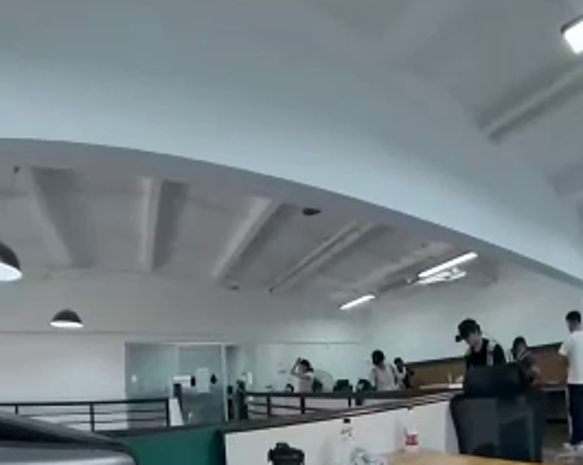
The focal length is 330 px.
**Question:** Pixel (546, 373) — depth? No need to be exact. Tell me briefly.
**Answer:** 3.6 m from the camera.

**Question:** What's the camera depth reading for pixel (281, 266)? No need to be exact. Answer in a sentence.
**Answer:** The depth is 5.8 m.

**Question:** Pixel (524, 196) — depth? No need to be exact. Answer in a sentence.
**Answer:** Pixel (524, 196) sits about 2.9 m away.

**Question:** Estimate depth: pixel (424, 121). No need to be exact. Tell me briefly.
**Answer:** 2.5 m or so.

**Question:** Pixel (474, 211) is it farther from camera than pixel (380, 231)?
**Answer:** no

